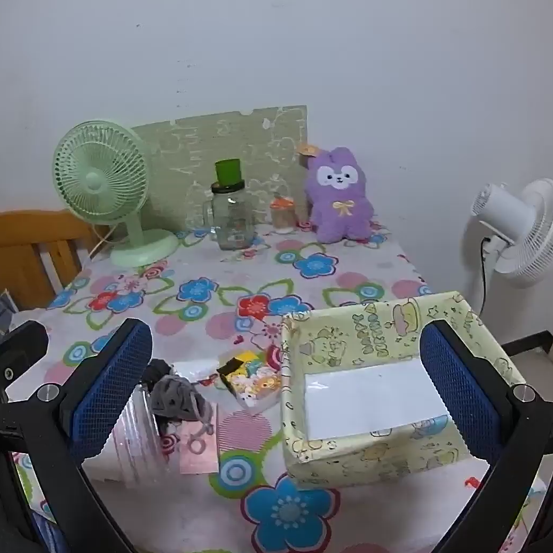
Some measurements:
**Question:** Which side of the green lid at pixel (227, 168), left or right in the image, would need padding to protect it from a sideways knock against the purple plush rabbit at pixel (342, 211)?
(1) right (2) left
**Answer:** 1

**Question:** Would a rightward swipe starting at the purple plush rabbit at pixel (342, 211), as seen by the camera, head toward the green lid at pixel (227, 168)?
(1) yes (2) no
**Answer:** 2

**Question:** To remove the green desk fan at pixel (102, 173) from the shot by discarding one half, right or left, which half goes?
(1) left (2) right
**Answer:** 1

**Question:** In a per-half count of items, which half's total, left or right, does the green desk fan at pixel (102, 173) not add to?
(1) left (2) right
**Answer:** 2

